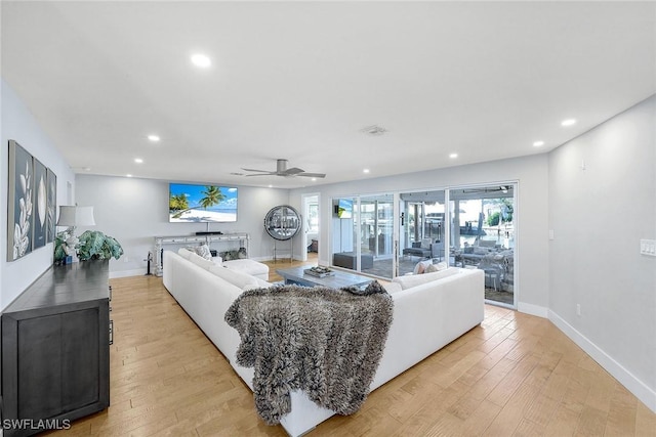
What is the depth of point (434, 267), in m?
3.285
